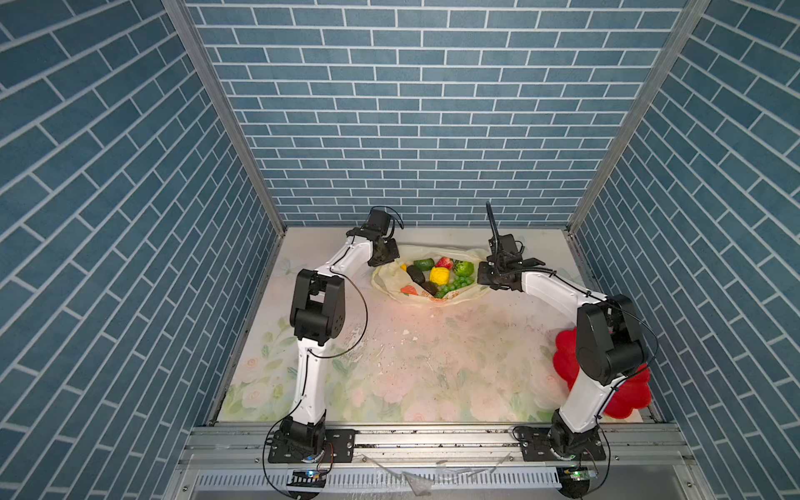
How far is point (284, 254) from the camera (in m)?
1.188
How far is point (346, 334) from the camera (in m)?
0.943
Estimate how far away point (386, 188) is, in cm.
112.4
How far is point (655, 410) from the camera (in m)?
0.858
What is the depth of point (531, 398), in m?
0.832
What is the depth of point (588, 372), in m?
0.527
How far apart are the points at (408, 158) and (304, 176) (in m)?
0.373
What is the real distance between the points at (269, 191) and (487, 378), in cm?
97.5
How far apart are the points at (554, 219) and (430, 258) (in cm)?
56.1
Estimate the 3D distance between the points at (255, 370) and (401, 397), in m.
0.428
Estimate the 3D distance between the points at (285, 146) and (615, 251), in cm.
113.5
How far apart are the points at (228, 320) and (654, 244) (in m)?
1.250
